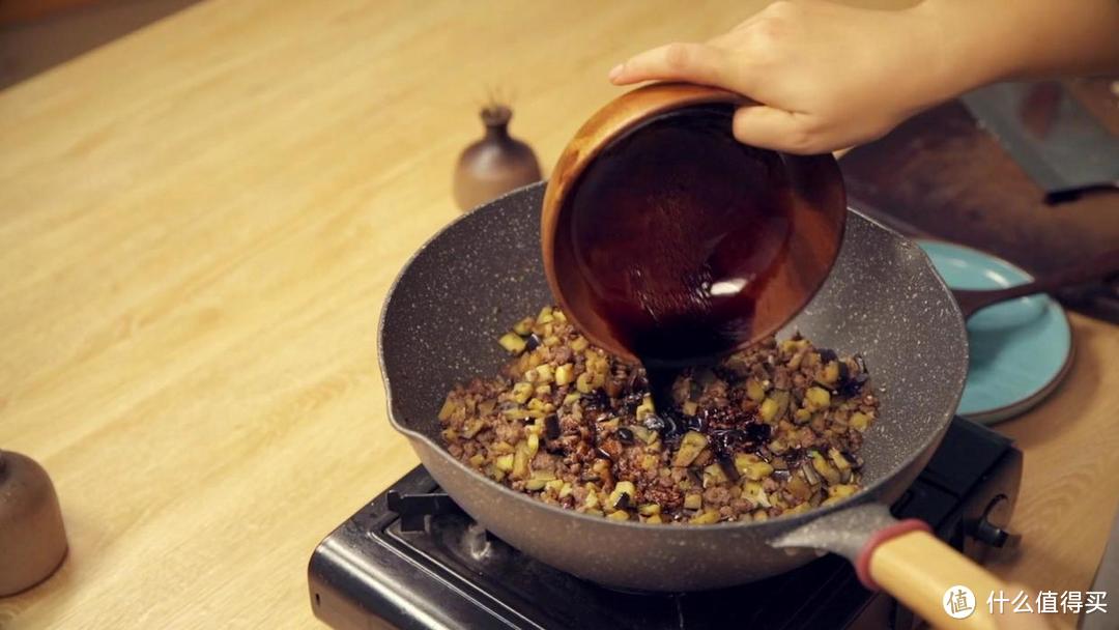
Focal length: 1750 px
[INFO] depth at the teal ceramic plate: 100.0 cm
[INFO] distance from camera to the cooked food in pan: 83.3 cm
[INFO] est. length of the cooked food in pan: 20.5 cm
